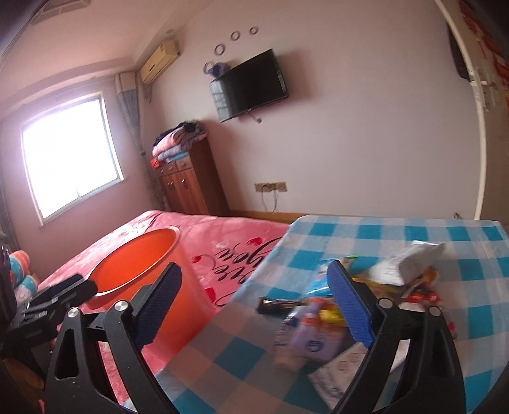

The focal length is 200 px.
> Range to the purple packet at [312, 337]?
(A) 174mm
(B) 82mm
A
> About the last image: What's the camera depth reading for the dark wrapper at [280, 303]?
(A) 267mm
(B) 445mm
A
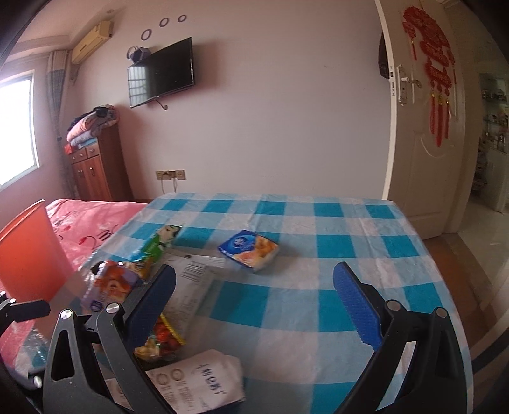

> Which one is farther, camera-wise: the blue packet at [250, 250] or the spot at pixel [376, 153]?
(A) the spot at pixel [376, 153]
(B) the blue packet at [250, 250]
A
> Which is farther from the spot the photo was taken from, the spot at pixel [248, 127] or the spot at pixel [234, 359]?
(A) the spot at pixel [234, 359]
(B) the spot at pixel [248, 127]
B
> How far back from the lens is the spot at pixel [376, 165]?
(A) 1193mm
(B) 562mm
A
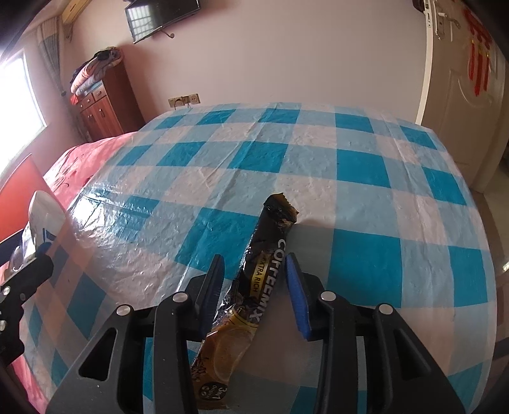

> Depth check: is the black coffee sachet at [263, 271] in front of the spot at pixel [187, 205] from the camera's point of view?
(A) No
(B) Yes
B
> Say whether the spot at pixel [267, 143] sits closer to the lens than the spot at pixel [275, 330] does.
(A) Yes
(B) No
B
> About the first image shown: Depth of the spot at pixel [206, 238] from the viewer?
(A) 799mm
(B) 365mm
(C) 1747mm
A
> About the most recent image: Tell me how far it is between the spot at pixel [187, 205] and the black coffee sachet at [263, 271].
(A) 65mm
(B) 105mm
B
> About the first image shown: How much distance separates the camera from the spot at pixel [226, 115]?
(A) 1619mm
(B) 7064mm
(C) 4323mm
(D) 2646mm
A
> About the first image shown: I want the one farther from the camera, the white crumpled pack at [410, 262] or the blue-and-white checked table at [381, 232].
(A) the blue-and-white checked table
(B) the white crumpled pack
A
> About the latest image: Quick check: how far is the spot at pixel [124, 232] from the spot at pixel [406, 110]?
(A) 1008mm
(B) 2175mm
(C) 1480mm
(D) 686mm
C
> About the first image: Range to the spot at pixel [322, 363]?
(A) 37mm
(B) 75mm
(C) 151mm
C
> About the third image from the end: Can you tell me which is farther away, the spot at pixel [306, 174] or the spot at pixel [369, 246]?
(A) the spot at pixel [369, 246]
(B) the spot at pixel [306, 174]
B
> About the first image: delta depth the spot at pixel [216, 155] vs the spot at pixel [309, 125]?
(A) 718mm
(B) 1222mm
A
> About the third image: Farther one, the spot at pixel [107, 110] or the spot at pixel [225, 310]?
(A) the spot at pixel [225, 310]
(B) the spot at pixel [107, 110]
B
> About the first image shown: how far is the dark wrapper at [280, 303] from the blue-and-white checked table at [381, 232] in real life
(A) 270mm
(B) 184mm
A
